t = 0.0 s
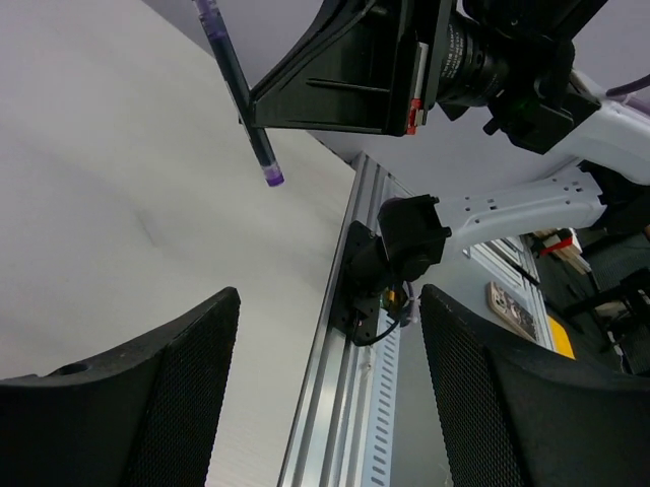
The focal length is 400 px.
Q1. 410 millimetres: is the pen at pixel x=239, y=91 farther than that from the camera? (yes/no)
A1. No

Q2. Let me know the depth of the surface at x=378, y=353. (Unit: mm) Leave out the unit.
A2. 519

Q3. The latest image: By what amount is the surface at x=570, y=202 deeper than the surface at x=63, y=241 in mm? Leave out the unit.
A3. 110

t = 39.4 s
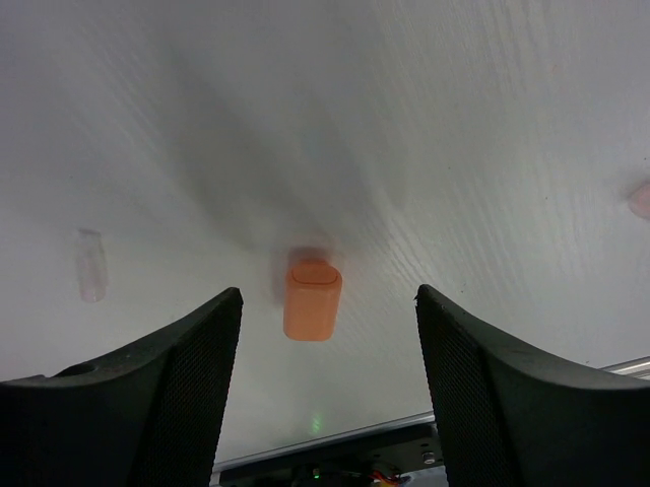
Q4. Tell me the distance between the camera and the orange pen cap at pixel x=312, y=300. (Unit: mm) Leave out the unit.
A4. 162

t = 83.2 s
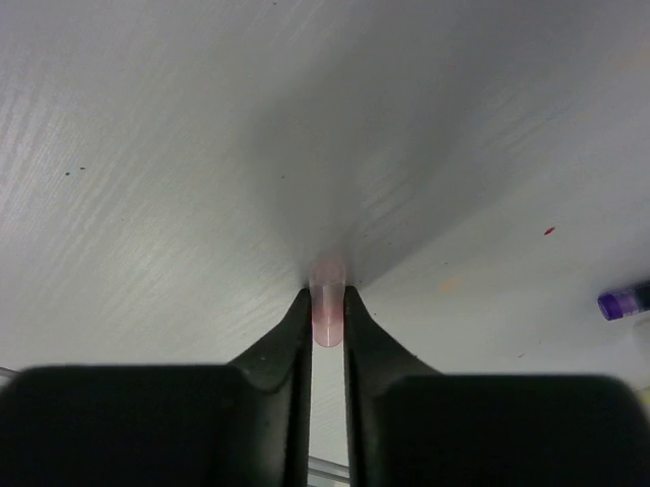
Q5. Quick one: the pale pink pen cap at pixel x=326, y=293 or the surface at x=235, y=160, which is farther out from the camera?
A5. pale pink pen cap at pixel x=326, y=293

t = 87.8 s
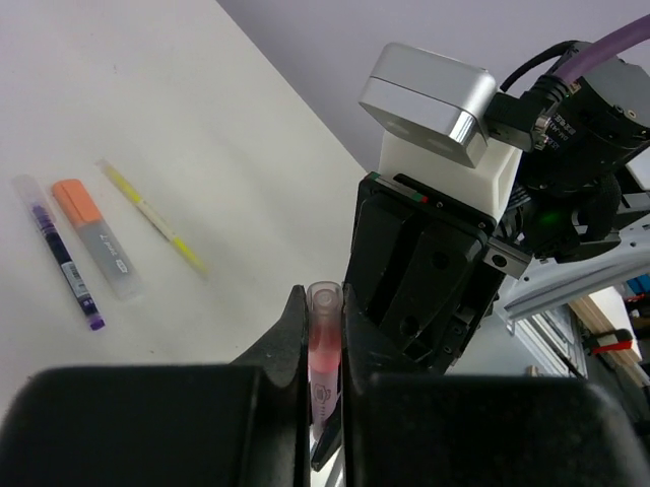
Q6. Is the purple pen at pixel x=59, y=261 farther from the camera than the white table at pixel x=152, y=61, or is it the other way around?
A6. white table

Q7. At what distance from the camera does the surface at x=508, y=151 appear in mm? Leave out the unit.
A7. 145

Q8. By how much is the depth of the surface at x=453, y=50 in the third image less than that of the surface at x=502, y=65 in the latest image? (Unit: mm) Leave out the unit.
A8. 518

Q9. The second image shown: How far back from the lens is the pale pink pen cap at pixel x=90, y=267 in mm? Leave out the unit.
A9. 171

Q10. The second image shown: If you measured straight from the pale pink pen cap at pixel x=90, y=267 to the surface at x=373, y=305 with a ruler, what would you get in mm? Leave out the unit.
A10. 129

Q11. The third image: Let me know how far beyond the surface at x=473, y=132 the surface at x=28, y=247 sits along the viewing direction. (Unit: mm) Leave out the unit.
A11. 22

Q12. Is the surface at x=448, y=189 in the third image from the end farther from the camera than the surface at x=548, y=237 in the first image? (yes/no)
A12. No

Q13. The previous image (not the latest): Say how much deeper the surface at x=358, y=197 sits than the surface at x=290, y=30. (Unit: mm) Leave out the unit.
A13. 32

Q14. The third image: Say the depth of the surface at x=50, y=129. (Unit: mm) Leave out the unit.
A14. 100

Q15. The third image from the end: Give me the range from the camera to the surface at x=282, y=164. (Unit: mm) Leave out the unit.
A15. 139

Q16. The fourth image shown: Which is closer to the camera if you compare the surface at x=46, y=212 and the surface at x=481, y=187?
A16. surface at x=481, y=187

